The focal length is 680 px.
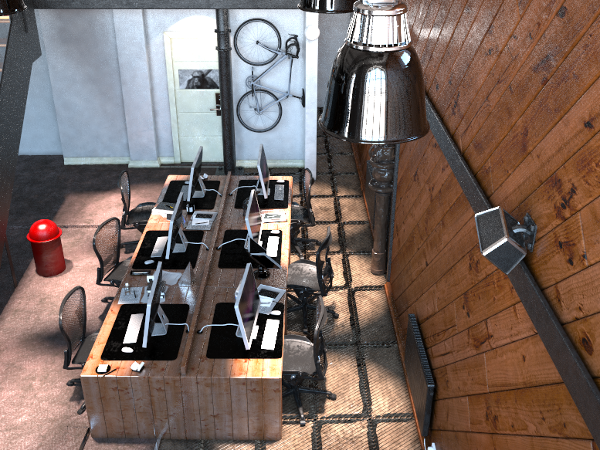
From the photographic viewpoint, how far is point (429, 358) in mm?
6132

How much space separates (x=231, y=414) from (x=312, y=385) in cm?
107

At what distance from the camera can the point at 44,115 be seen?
11667mm

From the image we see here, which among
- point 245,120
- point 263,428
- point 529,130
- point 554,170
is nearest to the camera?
point 554,170

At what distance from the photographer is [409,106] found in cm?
254

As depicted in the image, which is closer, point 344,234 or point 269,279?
point 269,279

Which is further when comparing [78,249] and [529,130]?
[78,249]

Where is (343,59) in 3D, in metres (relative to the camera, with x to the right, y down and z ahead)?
(0.16, -0.62, 2.54)

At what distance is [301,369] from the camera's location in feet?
21.3

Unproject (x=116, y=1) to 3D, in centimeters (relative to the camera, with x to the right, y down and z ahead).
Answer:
(-244, -298, 906)

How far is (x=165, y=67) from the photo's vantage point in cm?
1094

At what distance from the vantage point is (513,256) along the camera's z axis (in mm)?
3494

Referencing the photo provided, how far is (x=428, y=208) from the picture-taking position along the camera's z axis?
610cm

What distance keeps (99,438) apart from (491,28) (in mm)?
4889

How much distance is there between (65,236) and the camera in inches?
376

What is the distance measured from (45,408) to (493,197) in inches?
190

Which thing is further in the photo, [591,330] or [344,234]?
[344,234]

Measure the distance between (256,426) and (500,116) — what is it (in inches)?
145

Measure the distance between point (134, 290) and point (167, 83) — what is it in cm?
492

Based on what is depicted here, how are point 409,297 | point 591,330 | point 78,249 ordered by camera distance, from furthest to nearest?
point 78,249, point 409,297, point 591,330

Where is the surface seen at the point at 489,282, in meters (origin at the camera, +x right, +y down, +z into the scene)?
(1.19, 0.36, 4.28)

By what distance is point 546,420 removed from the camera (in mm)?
3387

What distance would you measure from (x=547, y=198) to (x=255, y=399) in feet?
11.9
